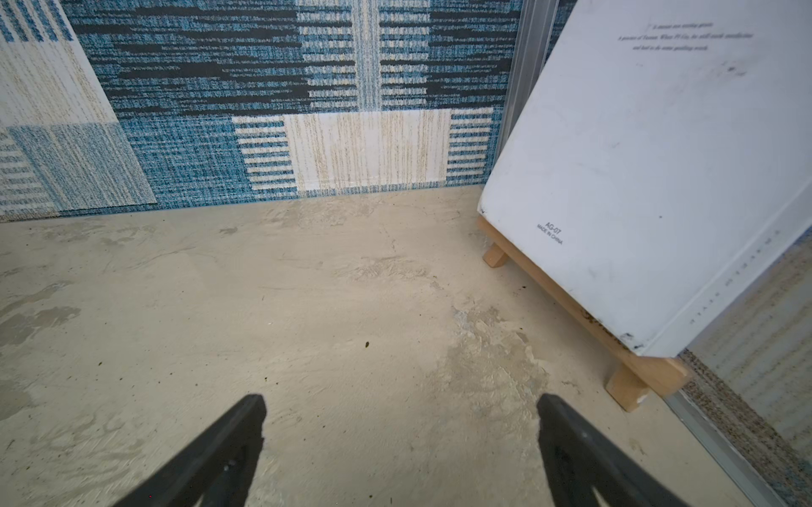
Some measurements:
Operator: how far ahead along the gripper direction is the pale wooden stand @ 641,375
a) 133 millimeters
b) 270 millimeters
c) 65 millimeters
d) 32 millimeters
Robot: c)
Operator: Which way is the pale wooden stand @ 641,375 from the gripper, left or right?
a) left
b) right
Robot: b)
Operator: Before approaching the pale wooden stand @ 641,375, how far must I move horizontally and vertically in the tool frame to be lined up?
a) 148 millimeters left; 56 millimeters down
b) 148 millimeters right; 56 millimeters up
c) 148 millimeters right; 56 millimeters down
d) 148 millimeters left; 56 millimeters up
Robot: c)
